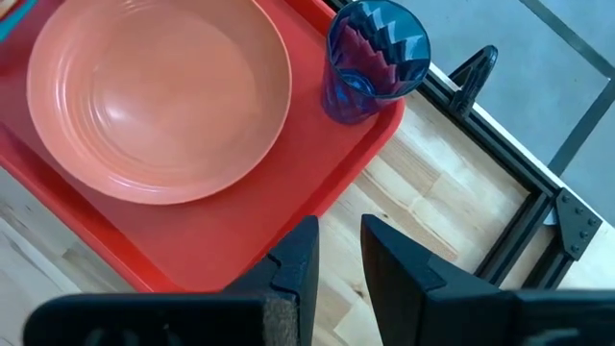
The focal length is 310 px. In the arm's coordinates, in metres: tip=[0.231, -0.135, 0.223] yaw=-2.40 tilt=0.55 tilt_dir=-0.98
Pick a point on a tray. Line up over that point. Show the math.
Tray: at (183, 246)
Where the gripper would land: (303, 229)
Gap right in the image ≈ -0.124 m
Gap up in the image ≈ -0.019 m
Image right, in the arm's axes = (cos(yaw), sin(yaw)) = (cos(-2.40), sin(-2.40)) = (-0.737, -0.675)
Image up, in the arm's axes = (-sin(yaw), cos(yaw)) = (0.675, -0.737)
Move = gap right × image right + gap up × image up = -0.124 × (-0.737, -0.675) + (-0.019) × (0.675, -0.737) = (0.079, 0.098) m
Target = tip + move = (0.231, -0.135) + (0.079, 0.098) = (0.310, -0.037) m
Distance to move = √(0.079² + 0.098²) = 0.126 m
Lined up before the move (within 0.02 m)? 0.126 ≥ 0.02, so no
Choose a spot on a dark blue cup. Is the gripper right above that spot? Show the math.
Dark blue cup: at (379, 49)
Where the gripper would land: (303, 229)
Gap right in the image ≈ 0.068 m
Gap up in the image ≈ 0.171 m
Image right, in the arm's axes = (cos(yaw), sin(yaw)) = (cos(-2.40), sin(-2.40)) = (-0.737, -0.675)
Image up, in the arm's axes = (-sin(yaw), cos(yaw)) = (0.675, -0.737)
Move = gap right × image right + gap up × image up = 0.068 × (-0.737, -0.675) + 0.171 × (0.675, -0.737) = (0.065, -0.172) m
Target = tip + move = (0.231, -0.135) + (0.065, -0.172) = (0.296, -0.307) m
Distance to move = √(0.065² + (-0.172)²) = 0.184 m
Lined up (within 0.02 m)? 0.184 ≥ 0.02, so no
